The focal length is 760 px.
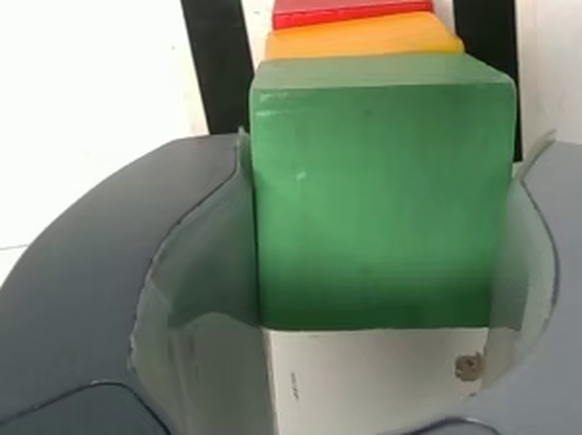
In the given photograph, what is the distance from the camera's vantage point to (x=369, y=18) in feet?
0.597

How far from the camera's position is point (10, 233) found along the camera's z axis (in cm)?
25.6

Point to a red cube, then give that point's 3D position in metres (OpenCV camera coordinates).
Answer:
(349,0), at (0.015, -0.056, 0.194)

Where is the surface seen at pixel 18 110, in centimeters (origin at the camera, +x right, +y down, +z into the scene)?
(-8.8, -3.5, 23.8)

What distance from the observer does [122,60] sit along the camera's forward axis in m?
0.231

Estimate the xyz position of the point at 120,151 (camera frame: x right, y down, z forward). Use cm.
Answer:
(-5.6, -2.2, 24.4)

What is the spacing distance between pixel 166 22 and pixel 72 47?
31mm

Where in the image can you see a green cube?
(376,203)

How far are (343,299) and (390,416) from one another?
0.188 meters

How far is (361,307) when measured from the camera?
11.2 cm

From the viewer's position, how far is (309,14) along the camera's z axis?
0.613ft

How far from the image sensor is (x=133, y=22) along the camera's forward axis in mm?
226

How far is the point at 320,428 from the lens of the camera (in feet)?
0.949

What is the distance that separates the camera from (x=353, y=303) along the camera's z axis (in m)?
0.112

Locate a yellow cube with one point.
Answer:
(361,39)
